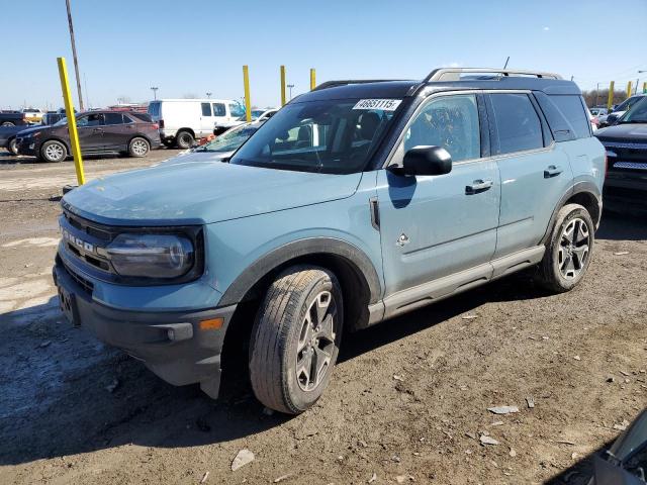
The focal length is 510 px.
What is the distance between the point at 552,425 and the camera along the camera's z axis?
2807mm

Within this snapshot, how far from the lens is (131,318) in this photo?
2.43 metres

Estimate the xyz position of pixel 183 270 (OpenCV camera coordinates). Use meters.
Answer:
(-0.67, 0.13, 2.46)

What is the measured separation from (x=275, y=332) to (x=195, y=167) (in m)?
1.55

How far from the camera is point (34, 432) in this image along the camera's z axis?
2.83 meters

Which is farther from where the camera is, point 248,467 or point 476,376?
point 476,376

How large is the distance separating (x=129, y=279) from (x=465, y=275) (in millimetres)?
2294

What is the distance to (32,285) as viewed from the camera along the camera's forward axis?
5.07 metres

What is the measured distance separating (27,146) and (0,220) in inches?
404

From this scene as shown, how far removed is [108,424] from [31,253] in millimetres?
4139

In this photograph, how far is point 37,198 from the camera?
33.1 ft

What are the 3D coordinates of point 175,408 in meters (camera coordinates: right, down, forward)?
(-0.88, 0.99, 3.06)

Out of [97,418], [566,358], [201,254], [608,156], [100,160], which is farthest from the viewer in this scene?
[100,160]

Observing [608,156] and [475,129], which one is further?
[608,156]

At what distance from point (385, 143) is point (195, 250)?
4.72 feet

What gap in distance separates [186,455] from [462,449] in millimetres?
1417

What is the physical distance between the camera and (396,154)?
325cm

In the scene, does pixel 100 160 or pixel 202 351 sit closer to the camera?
pixel 202 351

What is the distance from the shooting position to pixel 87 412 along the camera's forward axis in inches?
118

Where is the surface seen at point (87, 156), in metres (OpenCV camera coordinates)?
(-8.75, -3.21, 19.09)

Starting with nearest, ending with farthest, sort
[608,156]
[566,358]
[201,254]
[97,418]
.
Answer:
[201,254], [97,418], [566,358], [608,156]

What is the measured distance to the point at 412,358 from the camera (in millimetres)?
3602

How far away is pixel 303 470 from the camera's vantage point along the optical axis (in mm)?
2518
